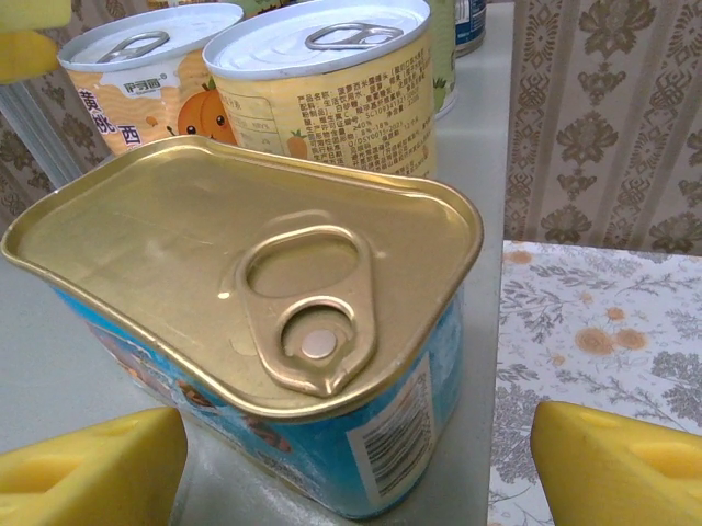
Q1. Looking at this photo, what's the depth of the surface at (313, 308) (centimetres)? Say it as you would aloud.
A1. six centimetres

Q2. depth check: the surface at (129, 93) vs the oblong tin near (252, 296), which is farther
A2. the surface at (129, 93)

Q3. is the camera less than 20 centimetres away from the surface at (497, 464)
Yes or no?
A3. no

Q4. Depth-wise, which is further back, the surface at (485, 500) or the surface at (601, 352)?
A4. the surface at (601, 352)

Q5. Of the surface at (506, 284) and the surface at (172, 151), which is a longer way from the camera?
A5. the surface at (506, 284)

